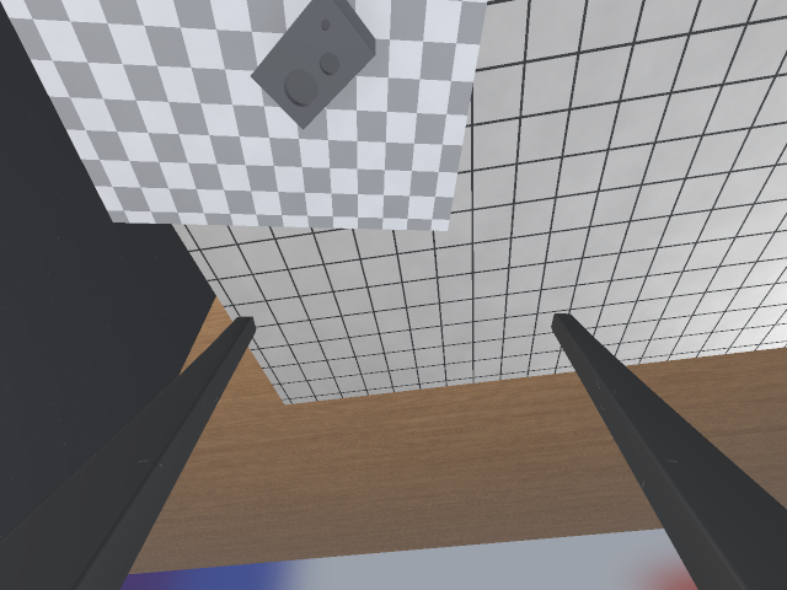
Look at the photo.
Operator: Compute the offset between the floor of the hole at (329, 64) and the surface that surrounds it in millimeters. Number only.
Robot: 9
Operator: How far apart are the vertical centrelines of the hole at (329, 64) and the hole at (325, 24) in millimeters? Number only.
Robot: 25
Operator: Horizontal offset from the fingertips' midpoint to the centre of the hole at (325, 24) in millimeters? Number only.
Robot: 74
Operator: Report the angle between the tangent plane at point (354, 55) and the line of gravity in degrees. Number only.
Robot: 90
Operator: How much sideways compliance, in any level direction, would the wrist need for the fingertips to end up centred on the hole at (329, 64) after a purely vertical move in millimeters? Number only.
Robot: 56
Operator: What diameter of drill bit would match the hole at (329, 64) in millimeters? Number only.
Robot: 16
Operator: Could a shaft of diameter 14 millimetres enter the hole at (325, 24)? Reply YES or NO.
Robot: NO.
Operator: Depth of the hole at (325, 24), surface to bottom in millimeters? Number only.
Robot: 5
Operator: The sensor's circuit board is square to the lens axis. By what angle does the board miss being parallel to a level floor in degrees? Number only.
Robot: 42
